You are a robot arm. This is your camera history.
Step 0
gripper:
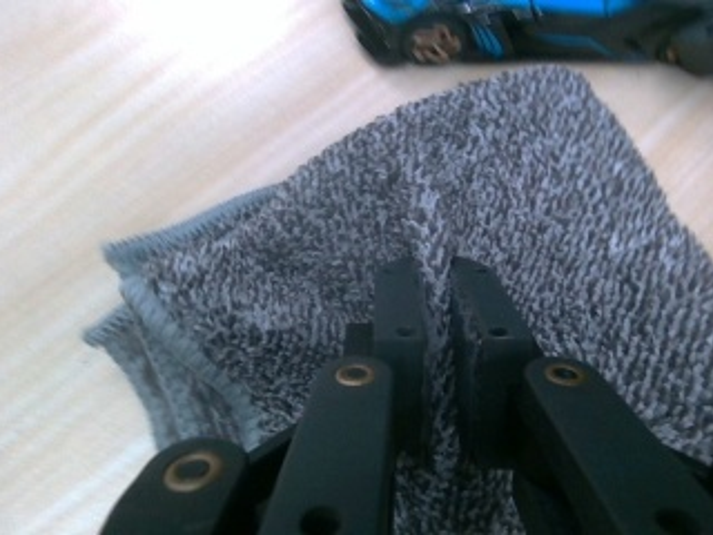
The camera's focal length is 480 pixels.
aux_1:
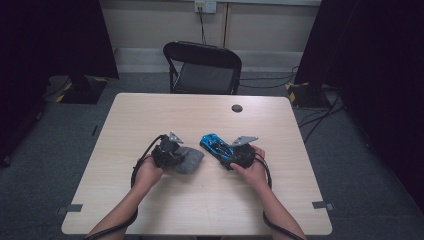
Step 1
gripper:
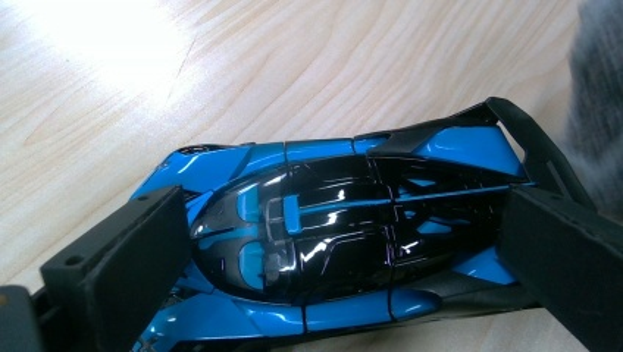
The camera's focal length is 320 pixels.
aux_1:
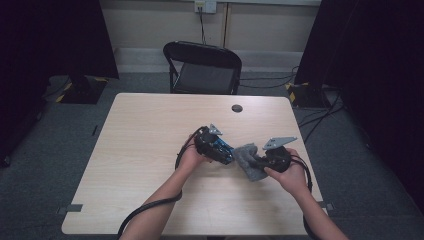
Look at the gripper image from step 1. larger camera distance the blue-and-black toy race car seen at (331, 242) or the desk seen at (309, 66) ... desk
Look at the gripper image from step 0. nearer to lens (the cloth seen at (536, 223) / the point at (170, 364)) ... cloth seen at (536, 223)
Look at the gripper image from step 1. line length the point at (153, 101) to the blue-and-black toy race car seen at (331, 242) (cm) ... 11.5
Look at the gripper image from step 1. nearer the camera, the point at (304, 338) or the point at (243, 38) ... point at (304, 338)
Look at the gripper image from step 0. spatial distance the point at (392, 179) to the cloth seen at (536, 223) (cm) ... 3.3
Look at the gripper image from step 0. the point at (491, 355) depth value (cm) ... 7.2
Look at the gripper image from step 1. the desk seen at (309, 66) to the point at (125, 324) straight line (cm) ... 13.7
